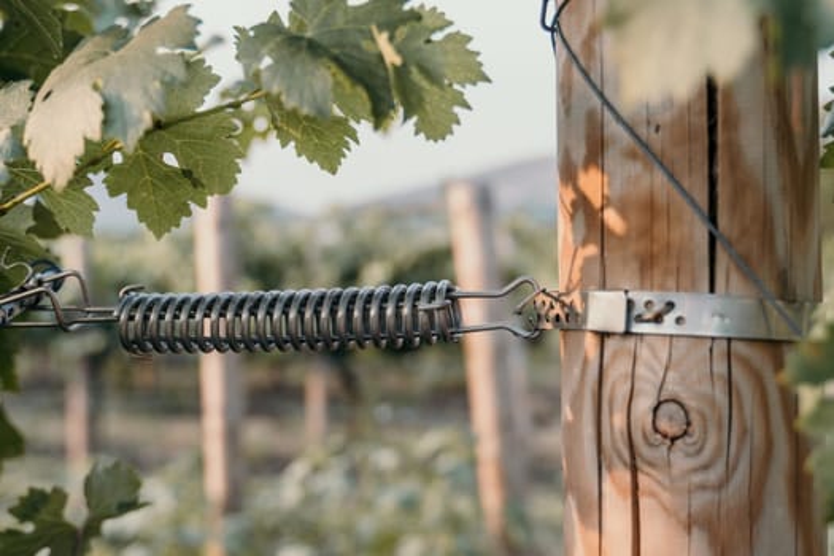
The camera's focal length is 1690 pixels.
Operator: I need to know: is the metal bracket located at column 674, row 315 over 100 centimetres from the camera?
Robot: No
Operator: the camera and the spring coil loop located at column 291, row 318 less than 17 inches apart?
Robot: No
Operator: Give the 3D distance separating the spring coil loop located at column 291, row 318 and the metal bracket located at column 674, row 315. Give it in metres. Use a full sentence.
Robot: Going straight from the spring coil loop located at column 291, row 318 to the metal bracket located at column 674, row 315 covers 0.166 metres.
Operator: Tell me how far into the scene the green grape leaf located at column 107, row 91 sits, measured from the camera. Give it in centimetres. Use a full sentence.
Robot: The range from the camera to the green grape leaf located at column 107, row 91 is 67.8 centimetres.
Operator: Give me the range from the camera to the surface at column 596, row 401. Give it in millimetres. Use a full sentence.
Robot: From the lens, the surface at column 596, row 401 is about 712 millimetres away.
